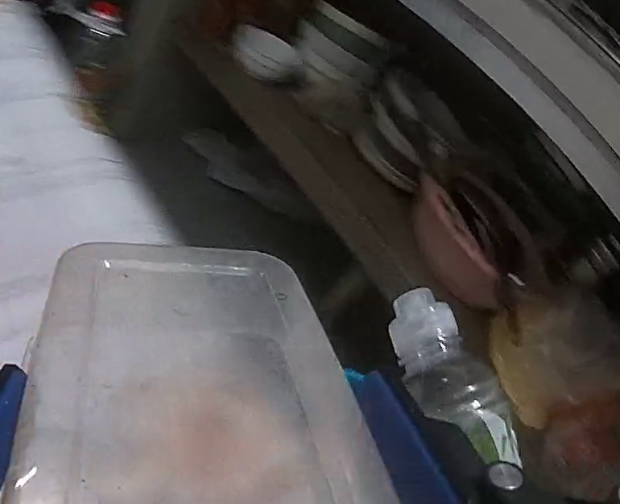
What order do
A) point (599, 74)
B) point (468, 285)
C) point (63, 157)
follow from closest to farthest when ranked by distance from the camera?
1. point (63, 157)
2. point (599, 74)
3. point (468, 285)

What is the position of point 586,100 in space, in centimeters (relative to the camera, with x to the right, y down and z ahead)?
(28.7, -14.5, 42.6)

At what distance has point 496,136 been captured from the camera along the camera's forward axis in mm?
899

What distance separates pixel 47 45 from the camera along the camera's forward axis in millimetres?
460

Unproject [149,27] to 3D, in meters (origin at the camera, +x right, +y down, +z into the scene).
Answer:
(-0.320, -0.478, 0.930)

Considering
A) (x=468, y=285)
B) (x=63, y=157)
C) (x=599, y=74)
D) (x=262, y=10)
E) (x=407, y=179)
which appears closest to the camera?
(x=63, y=157)

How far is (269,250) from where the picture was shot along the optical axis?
1.148 metres

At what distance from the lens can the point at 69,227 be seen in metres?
0.320

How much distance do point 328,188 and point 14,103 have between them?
1.657 feet

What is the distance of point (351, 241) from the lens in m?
0.771

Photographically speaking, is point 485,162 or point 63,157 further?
point 485,162

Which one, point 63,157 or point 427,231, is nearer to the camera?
point 63,157

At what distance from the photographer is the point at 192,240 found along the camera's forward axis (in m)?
1.046

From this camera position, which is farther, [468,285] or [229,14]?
[229,14]

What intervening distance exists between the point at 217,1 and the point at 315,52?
0.218m

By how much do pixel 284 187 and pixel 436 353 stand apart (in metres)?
1.023

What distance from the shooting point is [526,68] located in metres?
0.468

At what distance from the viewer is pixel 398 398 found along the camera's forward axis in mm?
107

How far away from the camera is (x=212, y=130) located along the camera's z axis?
1.291 metres

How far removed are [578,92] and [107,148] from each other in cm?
46.0

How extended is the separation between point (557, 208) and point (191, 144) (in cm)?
89.1

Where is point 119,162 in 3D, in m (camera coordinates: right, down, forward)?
(-0.162, -0.078, 0.399)

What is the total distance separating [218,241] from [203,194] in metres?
0.144
